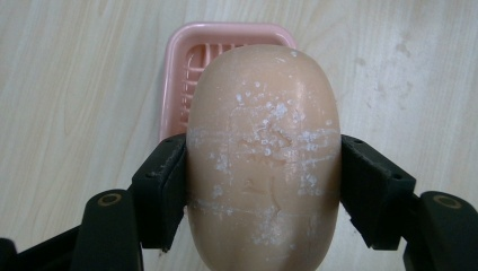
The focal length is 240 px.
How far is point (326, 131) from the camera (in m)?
0.08
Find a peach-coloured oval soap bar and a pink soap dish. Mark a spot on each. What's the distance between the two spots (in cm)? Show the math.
Peach-coloured oval soap bar: at (264, 132), depth ≈ 7.3 cm
Pink soap dish: at (201, 40), depth ≈ 16.5 cm
Difference across the image ≈ 7.2 cm
Depth difference = 16.5 - 7.3 = 9.2 cm
Total distance = √(difference across the image² + depth difference²) = √(7.2² + 9.2²) = 11.7 cm
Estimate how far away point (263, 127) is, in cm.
7.3
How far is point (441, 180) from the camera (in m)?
0.17
